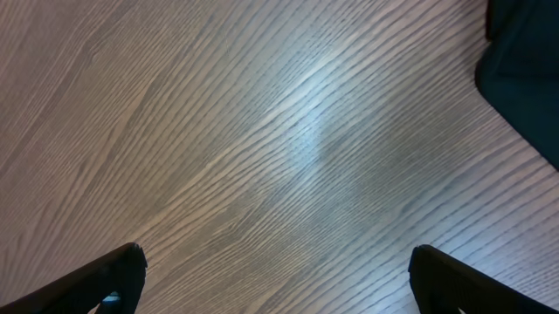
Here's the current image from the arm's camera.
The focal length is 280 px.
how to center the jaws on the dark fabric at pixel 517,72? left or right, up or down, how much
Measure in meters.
Right 0.195 m, up 0.038 m.

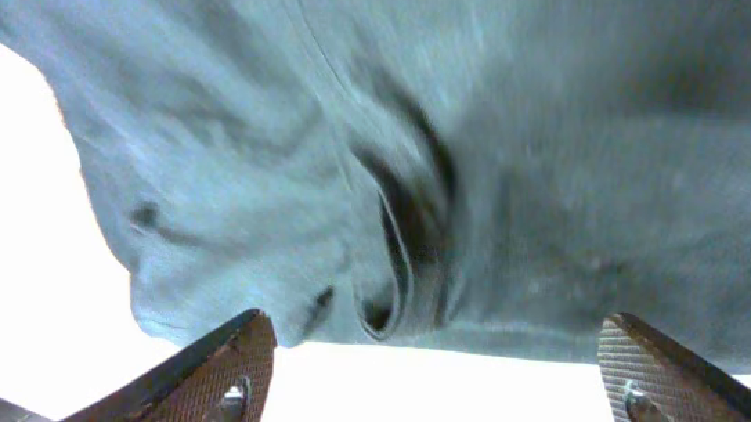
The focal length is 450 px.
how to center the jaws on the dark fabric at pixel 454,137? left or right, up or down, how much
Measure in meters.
Right 0.007 m, up 0.011 m.

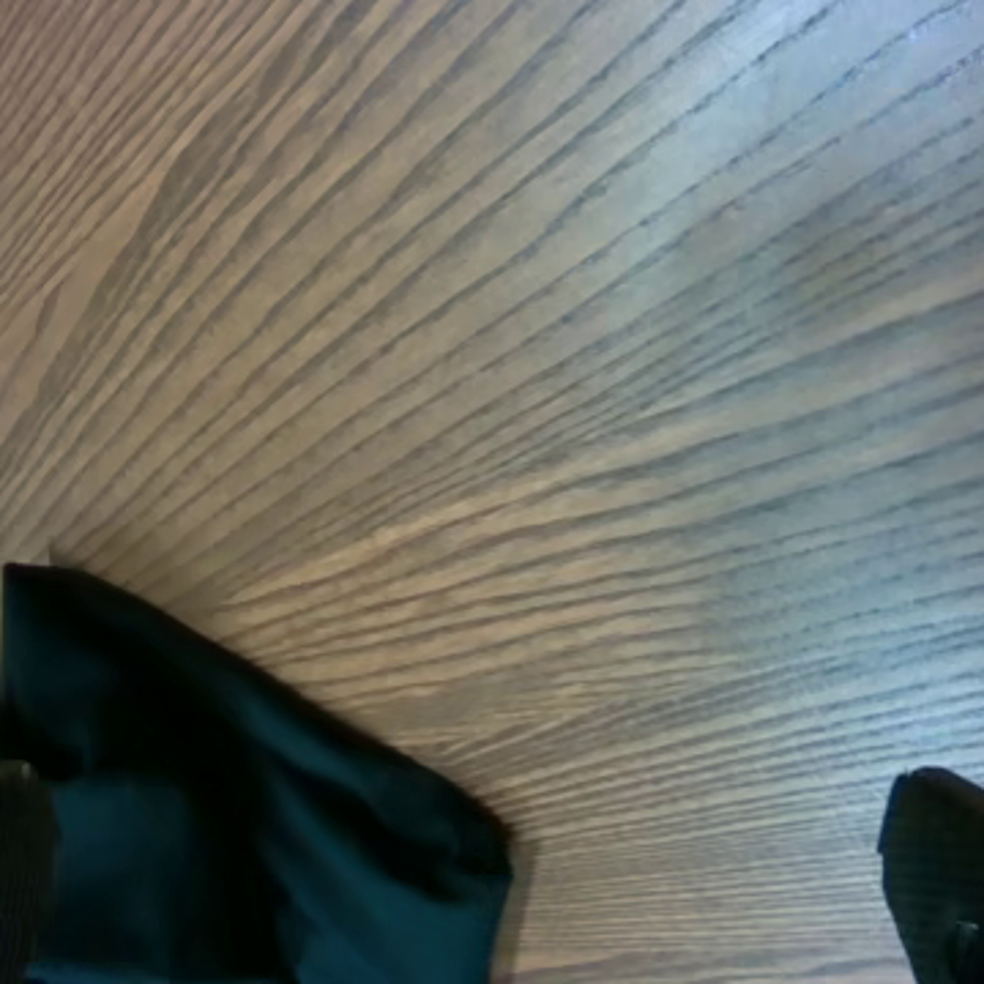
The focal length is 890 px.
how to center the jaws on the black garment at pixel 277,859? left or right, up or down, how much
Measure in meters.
Left 0.077 m, down 0.211 m.

